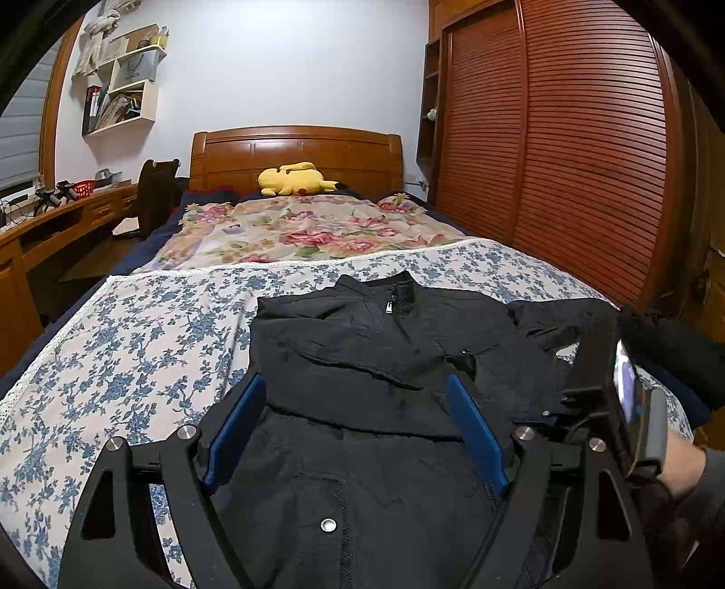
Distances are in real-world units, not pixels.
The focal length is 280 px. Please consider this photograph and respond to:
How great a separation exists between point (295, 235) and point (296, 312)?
60.0cm

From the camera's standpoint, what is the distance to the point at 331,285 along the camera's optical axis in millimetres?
622

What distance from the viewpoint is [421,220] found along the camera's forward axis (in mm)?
1284

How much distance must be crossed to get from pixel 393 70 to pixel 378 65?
0.119 m

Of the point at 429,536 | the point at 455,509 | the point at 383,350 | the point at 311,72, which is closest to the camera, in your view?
the point at 429,536

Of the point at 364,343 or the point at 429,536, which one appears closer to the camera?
the point at 429,536

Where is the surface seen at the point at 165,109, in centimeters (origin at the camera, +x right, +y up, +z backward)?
(-127.1, 130.7, -118.2)

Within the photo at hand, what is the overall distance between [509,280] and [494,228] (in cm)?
60.8

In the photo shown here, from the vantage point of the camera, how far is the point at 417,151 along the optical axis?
1.824 meters

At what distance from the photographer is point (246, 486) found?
0.195m

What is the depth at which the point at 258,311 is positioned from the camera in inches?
17.69

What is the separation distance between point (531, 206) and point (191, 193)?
1712 mm

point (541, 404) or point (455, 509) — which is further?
point (541, 404)

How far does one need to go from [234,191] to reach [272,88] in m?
0.764

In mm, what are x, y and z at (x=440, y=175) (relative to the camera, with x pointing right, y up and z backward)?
(516, 793, -1521)

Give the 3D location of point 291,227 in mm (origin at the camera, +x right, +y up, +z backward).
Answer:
(-261, 320, -1088)

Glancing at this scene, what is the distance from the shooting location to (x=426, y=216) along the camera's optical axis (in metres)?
1.409

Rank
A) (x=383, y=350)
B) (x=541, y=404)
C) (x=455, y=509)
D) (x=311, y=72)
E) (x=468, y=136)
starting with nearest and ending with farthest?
1. (x=455, y=509)
2. (x=541, y=404)
3. (x=383, y=350)
4. (x=468, y=136)
5. (x=311, y=72)

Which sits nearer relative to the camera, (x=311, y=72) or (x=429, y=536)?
(x=429, y=536)

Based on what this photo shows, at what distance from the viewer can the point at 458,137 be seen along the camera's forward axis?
128.6 centimetres

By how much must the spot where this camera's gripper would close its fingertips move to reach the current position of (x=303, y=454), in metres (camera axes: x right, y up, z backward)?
(-0.050, -0.110, -0.112)

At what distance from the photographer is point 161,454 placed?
0.198 ft

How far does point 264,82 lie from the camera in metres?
1.329

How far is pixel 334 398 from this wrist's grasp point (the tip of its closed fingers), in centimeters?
20.2

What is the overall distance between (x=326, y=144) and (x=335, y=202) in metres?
0.531

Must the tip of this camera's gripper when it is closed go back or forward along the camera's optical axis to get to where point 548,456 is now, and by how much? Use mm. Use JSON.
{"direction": "back", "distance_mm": 71}

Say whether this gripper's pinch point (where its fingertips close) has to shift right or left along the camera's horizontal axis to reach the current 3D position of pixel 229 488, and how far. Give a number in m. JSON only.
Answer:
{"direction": "left", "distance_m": 0.110}
